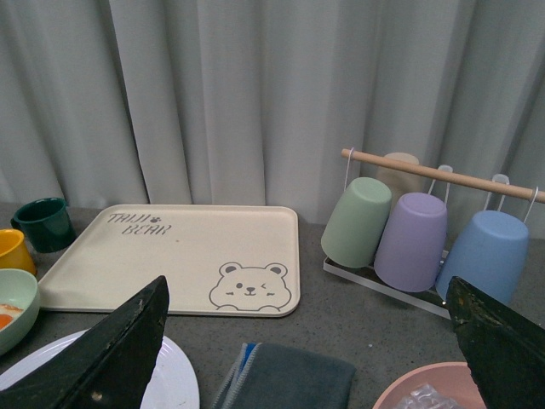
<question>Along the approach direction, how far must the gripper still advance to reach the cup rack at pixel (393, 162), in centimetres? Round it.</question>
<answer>37</answer>
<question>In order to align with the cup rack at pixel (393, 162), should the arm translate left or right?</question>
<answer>right</answer>
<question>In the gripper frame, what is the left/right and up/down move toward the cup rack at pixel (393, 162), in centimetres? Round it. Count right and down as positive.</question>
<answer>(16, 11)</answer>
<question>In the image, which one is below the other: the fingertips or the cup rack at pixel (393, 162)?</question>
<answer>the fingertips</answer>
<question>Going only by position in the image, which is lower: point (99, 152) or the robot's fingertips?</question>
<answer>the robot's fingertips</answer>
